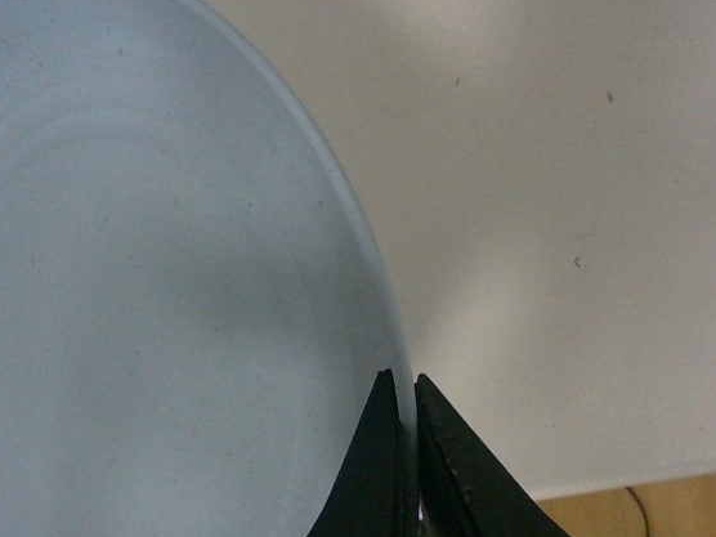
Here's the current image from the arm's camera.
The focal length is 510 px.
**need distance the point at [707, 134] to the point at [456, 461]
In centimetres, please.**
18.3 centimetres

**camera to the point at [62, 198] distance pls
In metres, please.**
0.143 metres

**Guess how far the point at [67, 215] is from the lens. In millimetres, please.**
143 millimetres

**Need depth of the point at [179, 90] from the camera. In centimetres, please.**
12.7 centimetres

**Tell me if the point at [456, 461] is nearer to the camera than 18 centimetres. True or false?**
true

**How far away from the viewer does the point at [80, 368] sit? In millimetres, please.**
143 millimetres

